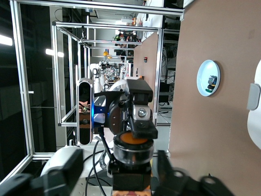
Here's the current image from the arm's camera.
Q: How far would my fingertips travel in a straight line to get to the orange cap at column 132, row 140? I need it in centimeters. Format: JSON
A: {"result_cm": 3.7}
